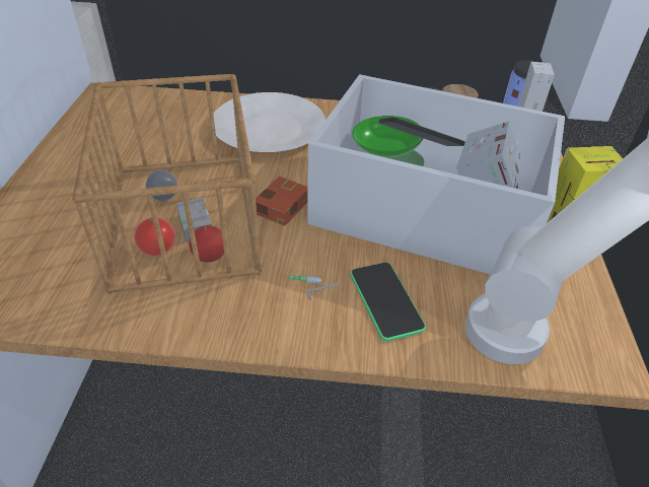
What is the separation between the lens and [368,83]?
1051 mm

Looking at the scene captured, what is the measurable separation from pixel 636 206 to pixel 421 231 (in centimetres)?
37.6

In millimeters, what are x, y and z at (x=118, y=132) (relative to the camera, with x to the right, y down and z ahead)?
(-444, -239, 1196)

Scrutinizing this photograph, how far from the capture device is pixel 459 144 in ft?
3.100

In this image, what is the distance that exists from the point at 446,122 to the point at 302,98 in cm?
38.1

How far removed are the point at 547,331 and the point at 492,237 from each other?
6.49 inches

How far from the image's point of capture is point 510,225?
2.757 feet

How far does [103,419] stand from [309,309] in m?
0.799

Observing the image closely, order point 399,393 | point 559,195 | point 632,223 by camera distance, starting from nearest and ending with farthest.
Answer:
1. point 632,223
2. point 559,195
3. point 399,393

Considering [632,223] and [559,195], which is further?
[559,195]

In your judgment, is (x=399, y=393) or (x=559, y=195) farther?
(x=399, y=393)

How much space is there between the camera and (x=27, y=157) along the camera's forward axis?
1.120 meters

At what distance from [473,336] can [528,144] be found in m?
0.413

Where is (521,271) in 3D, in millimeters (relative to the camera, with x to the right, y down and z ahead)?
(244, 34, 681)

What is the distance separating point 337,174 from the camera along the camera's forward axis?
89.8cm

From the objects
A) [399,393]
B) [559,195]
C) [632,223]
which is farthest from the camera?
[399,393]

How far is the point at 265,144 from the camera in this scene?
46.11 inches

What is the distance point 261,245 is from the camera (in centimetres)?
95.3

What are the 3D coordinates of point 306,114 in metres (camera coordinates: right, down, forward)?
(-0.040, -0.292, 1.251)

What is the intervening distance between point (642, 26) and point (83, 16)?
214.1cm

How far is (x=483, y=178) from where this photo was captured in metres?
0.864

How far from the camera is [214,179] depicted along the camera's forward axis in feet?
3.561
